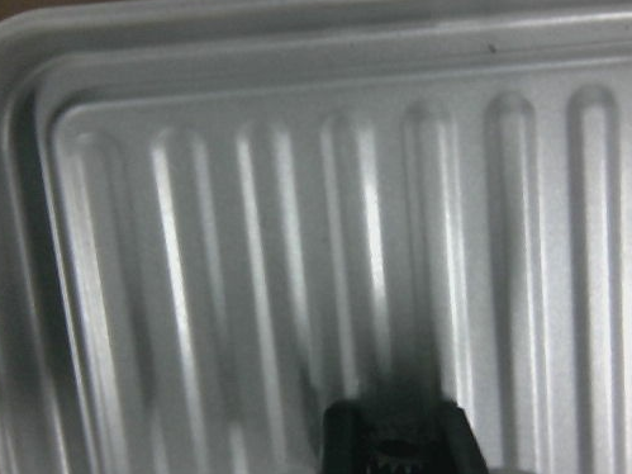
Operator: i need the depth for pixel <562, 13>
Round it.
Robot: 0.14 metres
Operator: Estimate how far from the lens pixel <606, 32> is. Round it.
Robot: 0.14 metres
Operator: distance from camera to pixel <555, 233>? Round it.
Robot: 0.15 metres
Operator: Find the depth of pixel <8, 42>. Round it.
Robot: 0.13 metres
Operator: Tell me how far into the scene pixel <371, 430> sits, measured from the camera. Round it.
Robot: 0.15 metres
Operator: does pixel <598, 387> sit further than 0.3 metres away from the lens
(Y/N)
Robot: N
